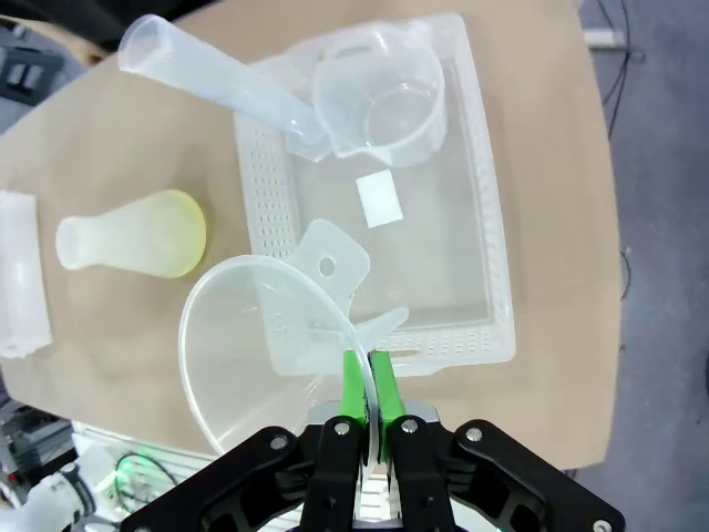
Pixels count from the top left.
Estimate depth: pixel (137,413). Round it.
Maybe 0.53 meters.

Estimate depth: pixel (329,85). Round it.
Maybe 0.30 meters.

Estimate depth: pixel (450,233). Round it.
Maybe 0.37 meters.

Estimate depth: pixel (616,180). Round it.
Maybe 1.01 meters.

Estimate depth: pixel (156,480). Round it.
Maybe 0.73 meters.

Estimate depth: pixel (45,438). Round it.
Maybe 1.39 meters.

